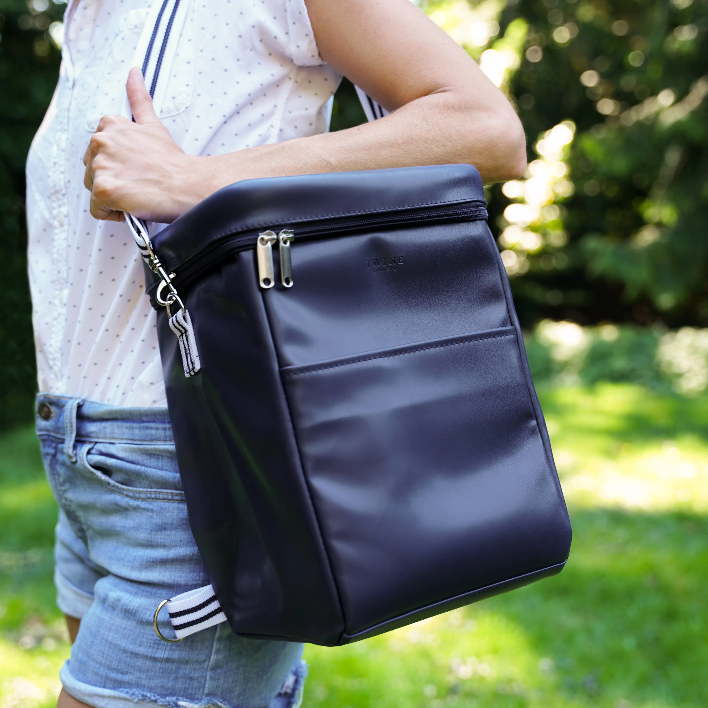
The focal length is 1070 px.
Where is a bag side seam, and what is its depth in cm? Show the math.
Position in the image: (303, 475)
Opposite edges: (260, 294), (343, 634)
Apparent size = sqrt((343 - 260)^2 + (634 - 294)^2) = 350 px
Physical size: about 27.6 cm
Distance = focal length * physical size / apparent size = 1070 * 27.6 / 350 = 84.4 cm
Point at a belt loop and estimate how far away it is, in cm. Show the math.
Position in the image: (71, 427)
Opposite edges: (69, 461), (73, 398)
Apparent size = sqrt((73 - 69)^2 + (461 - 398)^2) = 63 px
Physical size: about 5.9 cm
Distance = focal length * physical size / apparent size = 1070 * 5.9 / 63 = 100.2 cm
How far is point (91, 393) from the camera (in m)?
1.027
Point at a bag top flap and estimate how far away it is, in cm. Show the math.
Position in the image: (311, 204)
Opposite edges: (152, 238), (478, 173)
Apparent size = sqrt((478 - 152)^2 + (238 - 173)^2) = 332 px
Physical size: about 27.4 cm
Distance = focal length * physical size / apparent size = 1070 * 27.4 / 332 = 88.3 cm
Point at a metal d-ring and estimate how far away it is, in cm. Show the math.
Position in the image: (157, 627)
Opposite edges: (157, 605), (171, 643)
Apparent size = sqrt((171 - 157)^2 + (643 - 605)^2) = 40 px
Physical size: about 3.6 cm
Distance = focal length * physical size / apparent size = 1070 * 3.6 / 40 = 96.3 cm
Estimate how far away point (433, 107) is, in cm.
95.6
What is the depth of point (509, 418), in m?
0.937
